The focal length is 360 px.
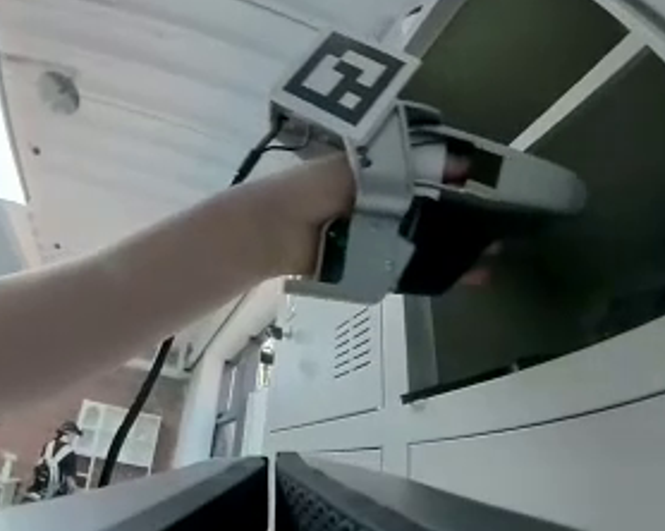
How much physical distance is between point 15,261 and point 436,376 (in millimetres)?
3832

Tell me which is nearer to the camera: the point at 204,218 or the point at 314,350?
the point at 204,218

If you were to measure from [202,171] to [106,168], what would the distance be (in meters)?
0.639

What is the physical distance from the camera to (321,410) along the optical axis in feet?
1.210

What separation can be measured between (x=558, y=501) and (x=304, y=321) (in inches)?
14.74

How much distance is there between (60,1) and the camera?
1083mm

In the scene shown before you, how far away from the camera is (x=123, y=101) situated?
5.144 feet

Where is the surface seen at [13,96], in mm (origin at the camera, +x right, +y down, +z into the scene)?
(-1712, -960, 1417)

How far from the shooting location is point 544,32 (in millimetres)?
292

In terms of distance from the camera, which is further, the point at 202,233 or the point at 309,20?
the point at 309,20

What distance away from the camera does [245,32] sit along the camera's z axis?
1.339m

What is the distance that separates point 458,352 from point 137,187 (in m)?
2.355

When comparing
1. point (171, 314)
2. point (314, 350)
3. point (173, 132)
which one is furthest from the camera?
point (173, 132)

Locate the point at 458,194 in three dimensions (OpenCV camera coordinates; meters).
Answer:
(0.072, -0.040, 0.203)

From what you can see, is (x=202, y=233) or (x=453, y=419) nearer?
(x=202, y=233)

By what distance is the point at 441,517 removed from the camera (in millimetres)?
69

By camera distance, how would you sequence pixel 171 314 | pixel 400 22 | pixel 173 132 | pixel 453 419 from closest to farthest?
1. pixel 171 314
2. pixel 453 419
3. pixel 400 22
4. pixel 173 132

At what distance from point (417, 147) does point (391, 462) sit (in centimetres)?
21.8

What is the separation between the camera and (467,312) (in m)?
0.272

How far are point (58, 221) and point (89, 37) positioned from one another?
5.610 feet

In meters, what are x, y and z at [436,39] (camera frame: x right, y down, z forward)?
(0.138, -0.284, 0.417)

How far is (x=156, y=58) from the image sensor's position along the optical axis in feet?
4.580

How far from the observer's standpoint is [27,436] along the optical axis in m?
3.300
